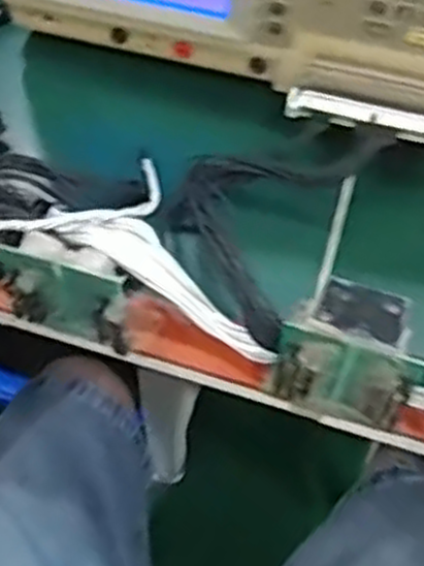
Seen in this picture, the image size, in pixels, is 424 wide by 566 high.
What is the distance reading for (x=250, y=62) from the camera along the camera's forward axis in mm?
508

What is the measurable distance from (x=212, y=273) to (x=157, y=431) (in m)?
0.573

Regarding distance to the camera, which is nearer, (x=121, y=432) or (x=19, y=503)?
(x=19, y=503)

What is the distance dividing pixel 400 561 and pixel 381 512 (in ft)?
0.115

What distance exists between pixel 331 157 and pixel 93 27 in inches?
7.15

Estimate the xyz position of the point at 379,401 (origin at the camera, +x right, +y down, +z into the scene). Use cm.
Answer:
(7.6, 5.3, 38.3)

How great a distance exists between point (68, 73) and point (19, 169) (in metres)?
0.111

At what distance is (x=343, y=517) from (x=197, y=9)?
367mm

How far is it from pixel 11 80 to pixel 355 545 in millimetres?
388

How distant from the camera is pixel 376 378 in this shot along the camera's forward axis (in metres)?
0.375

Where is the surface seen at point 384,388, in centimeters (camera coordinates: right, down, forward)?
(7.7, 4.6, 37.6)

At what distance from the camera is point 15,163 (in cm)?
47.4

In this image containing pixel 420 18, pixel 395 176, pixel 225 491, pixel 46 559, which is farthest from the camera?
pixel 225 491

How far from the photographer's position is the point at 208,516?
3.872 feet

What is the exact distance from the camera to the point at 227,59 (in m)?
0.509

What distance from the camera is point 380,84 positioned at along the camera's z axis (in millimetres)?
492

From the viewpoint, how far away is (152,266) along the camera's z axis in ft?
1.404

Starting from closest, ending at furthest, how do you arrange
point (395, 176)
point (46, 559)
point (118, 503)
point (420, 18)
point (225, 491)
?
point (420, 18) < point (395, 176) < point (46, 559) < point (118, 503) < point (225, 491)

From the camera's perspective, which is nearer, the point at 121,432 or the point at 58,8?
the point at 58,8

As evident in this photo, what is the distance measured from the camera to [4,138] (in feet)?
1.650

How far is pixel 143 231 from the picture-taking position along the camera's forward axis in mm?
432

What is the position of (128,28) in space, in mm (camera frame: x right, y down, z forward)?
(-54, -164, 512)

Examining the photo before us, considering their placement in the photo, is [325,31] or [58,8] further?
[58,8]
